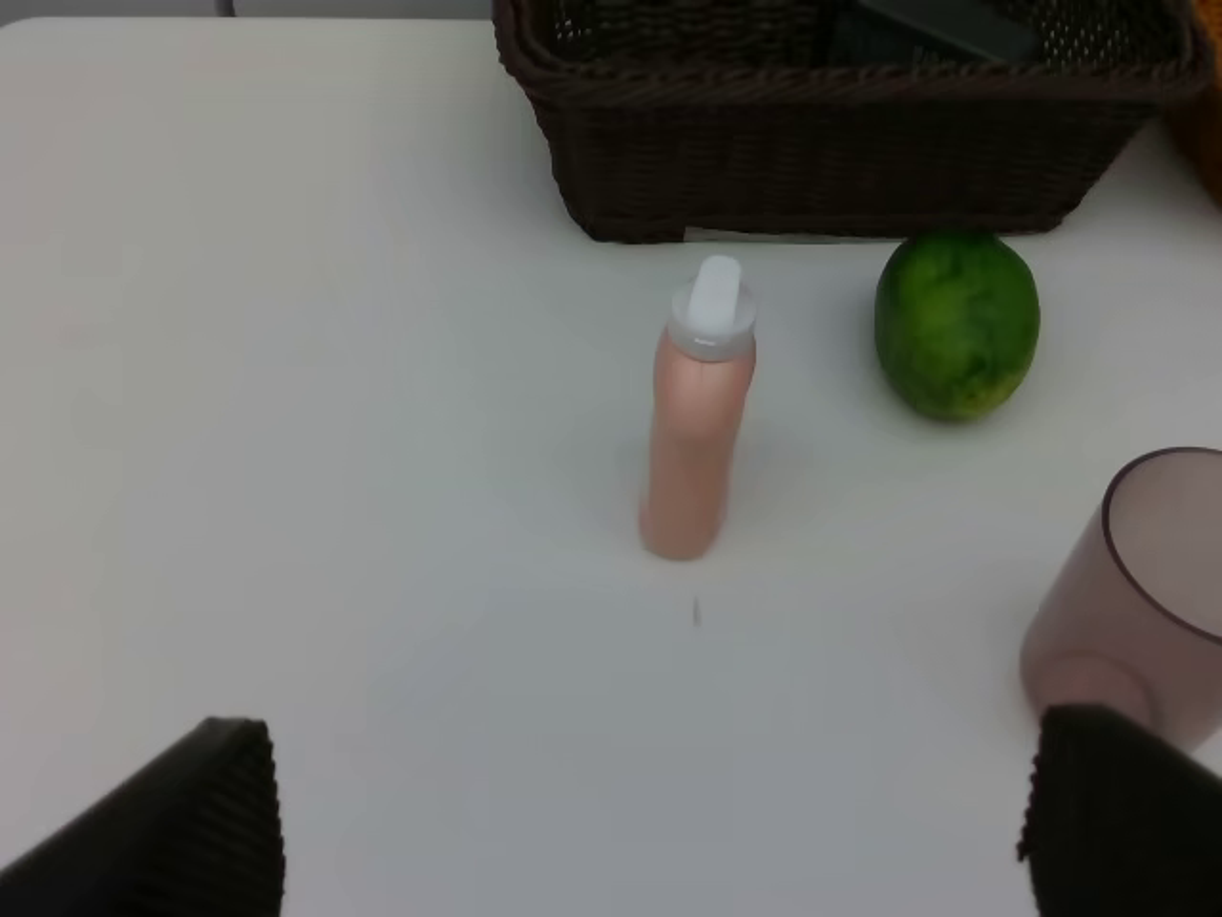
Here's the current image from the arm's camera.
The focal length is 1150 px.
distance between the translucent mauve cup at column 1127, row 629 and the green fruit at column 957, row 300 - 6.1 inches
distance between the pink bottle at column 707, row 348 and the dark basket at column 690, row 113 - 5.8 inches
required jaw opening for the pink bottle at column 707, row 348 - 1.1 inches
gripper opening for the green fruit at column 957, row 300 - 2.4 inches
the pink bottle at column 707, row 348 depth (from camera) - 13.7 inches
